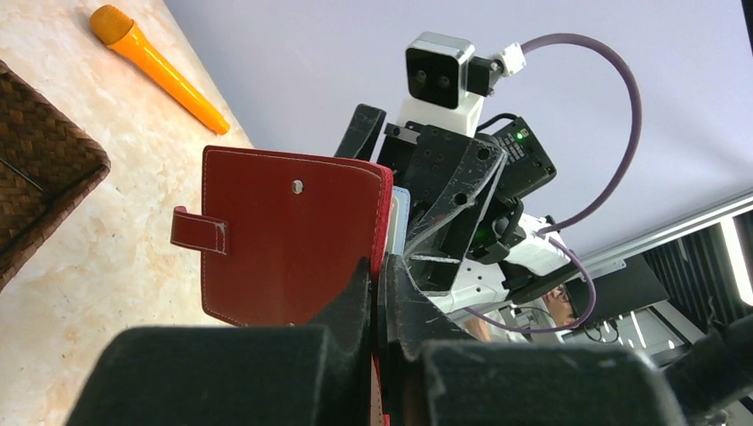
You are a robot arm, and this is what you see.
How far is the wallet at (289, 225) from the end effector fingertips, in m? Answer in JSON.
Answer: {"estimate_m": 0.042}
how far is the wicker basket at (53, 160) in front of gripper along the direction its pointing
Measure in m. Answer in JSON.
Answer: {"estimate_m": 0.163}
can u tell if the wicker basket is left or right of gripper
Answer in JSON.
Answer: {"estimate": "left"}
